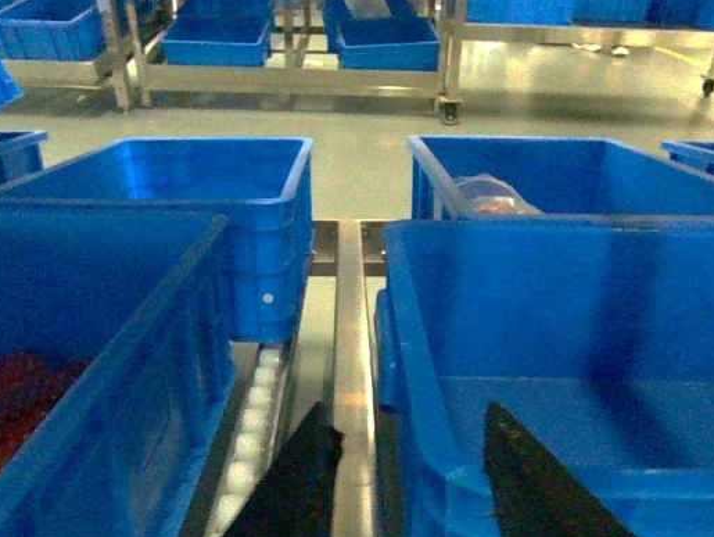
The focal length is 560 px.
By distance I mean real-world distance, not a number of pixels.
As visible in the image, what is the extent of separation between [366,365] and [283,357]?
100 millimetres

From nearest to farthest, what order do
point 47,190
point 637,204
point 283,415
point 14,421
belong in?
point 14,421
point 283,415
point 47,190
point 637,204

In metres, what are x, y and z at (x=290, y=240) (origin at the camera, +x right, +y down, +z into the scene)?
(-0.071, -0.029, 0.604)

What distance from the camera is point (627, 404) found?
1.704 ft

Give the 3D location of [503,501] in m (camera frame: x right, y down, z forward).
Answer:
(0.024, 0.038, 0.089)

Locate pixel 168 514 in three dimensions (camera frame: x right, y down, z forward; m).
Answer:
(-0.127, 0.166, 0.367)

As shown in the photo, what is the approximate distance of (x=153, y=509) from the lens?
33.9 centimetres

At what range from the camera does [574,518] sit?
0.073m

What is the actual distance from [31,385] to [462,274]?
15.22 inches

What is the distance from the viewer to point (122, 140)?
36.44 inches

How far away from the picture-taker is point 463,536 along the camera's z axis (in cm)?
20.7

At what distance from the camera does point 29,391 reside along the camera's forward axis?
45.4cm

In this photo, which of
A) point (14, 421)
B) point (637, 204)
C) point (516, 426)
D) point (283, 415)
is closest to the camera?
point (516, 426)

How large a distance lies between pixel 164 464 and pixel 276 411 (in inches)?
6.50

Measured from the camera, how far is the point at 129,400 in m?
0.295

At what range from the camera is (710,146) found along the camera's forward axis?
96.8cm

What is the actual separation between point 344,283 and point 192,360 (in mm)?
340

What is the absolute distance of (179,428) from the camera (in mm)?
394

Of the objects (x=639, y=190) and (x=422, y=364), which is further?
(x=639, y=190)

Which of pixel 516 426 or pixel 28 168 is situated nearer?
pixel 516 426

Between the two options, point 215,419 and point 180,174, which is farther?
point 180,174

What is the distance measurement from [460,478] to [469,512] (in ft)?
0.058

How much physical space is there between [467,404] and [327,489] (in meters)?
0.459
